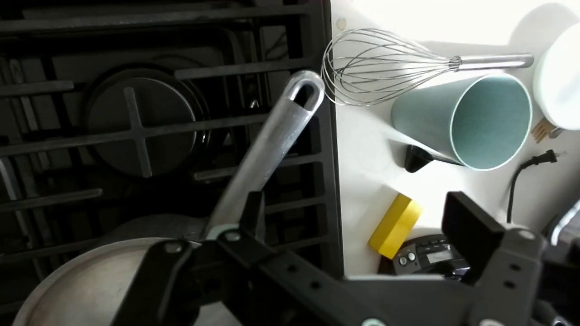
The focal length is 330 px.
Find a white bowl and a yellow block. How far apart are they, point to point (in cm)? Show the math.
White bowl: pixel (562, 81), depth ≈ 43.2 cm
Yellow block: pixel (395, 227), depth ≈ 42.4 cm
Difference across the image ≈ 28.9 cm
Depth difference = 43.2 − 42.4 = 0.8 cm
Straight-line distance = √(difference across the image² + depth difference²) = √(28.9² + 0.8²) = 28.9 cm
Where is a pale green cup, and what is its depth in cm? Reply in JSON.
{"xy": [424, 116], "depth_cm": 33.1}
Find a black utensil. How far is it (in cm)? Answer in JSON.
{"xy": [415, 158], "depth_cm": 42.0}
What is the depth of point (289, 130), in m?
0.245
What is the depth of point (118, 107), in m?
0.338
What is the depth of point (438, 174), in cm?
45.1
